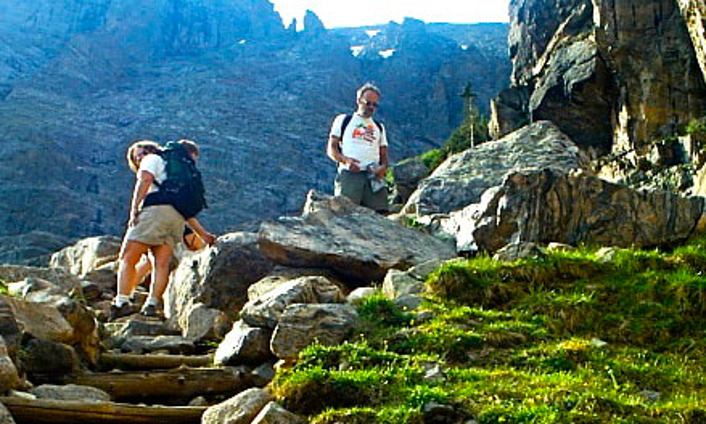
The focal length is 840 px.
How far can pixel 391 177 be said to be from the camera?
48514 mm

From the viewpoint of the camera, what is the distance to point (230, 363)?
9219 mm

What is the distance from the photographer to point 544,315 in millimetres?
9274

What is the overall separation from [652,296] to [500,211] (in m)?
3.20

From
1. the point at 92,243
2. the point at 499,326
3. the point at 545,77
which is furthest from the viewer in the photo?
the point at 545,77

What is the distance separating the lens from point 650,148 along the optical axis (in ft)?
174

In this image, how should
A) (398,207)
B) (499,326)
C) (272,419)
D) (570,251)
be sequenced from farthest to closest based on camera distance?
(398,207) > (570,251) > (499,326) > (272,419)

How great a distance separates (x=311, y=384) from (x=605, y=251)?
15.5 feet

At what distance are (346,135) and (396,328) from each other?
253 inches

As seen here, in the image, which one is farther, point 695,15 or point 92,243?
point 695,15

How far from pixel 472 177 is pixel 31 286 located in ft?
36.7

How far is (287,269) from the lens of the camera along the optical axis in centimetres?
1232

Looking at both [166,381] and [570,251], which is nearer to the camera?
[166,381]

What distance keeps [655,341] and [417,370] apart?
2.74 metres

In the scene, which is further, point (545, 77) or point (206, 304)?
point (545, 77)

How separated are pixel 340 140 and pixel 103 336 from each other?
5724mm

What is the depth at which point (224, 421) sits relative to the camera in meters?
7.37

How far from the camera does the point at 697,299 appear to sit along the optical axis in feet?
30.2

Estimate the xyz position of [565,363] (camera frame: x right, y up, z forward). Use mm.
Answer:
(2014, -1445, 8029)

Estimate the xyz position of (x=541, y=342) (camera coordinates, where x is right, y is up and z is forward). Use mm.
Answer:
(1918, -1340, 8622)

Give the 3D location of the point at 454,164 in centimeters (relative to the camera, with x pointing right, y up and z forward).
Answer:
(253, 118, 2116)

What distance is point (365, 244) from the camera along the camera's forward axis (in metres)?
12.4

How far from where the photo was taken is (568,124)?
6412 centimetres
